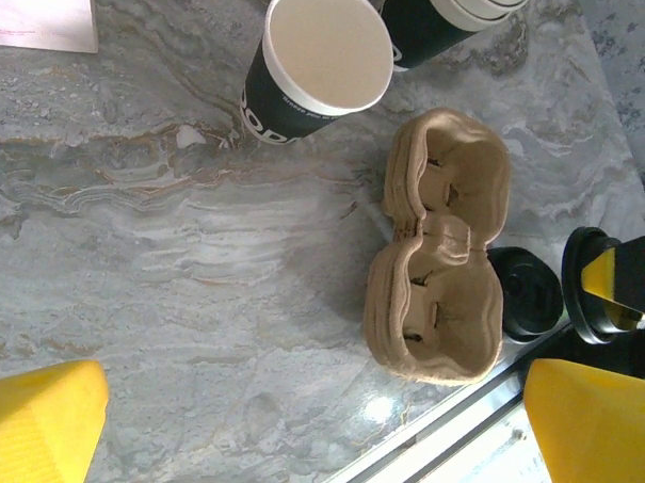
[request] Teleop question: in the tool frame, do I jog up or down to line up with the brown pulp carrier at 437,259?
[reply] down
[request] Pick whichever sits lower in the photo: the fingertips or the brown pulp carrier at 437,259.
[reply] the fingertips
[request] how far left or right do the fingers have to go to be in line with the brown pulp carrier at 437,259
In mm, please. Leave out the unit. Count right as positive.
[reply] +95
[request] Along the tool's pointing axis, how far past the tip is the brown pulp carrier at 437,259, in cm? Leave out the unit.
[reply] 21.3
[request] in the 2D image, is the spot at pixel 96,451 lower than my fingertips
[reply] yes
